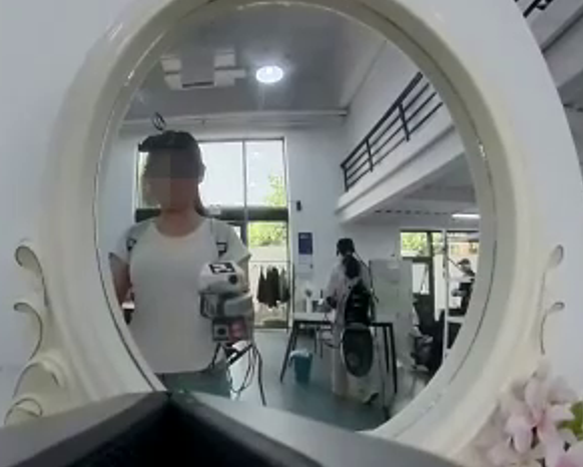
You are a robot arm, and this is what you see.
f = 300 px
checking depth order, the surface at (37,293) or the surface at (39,25) nearer the camera?
Answer:
The surface at (37,293).
Between the surface at (55,389) and the surface at (265,455), which is further from where the shot was taken?
Answer:
The surface at (55,389).
Compare the depth of the surface at (31,199) and the surface at (69,231). Which is farther?
Answer:
The surface at (31,199).
Tell me how far into the scene the surface at (43,399) sits, measured from the camera. Report lengths in centimeters.
Answer:
Around 21.5 cm.
